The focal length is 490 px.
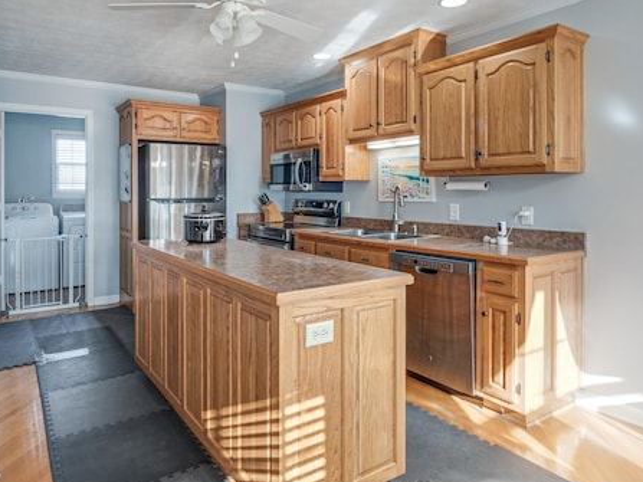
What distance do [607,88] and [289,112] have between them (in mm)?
3051

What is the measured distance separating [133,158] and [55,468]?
3.40 m

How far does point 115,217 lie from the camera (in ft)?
18.1

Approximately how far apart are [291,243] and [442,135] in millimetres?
1797

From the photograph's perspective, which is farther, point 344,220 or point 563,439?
point 344,220

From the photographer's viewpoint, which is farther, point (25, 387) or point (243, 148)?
point (243, 148)

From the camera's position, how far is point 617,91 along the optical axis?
279 cm

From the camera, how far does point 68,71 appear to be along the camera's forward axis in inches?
187

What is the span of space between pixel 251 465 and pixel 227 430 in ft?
0.74

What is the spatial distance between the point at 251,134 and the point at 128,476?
409 centimetres

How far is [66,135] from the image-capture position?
23.7 feet

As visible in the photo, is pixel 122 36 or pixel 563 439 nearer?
pixel 563 439

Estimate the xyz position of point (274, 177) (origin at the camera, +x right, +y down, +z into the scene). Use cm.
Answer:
(-53, -71, 542)

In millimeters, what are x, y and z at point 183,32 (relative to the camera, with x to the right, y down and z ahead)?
(-1023, -1544, 3562)

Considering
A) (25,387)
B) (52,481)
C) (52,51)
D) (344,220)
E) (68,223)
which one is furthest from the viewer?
(68,223)

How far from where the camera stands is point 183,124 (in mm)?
5258

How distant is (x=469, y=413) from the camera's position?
2872 millimetres

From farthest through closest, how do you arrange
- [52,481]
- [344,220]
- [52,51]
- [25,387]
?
[344,220], [52,51], [25,387], [52,481]

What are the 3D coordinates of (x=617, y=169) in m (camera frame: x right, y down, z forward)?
(1.70, -0.41, 2.81)

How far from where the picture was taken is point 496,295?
2811mm

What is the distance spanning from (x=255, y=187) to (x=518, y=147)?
11.2 feet

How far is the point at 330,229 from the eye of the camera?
4.66m

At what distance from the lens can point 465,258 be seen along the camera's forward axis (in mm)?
2959
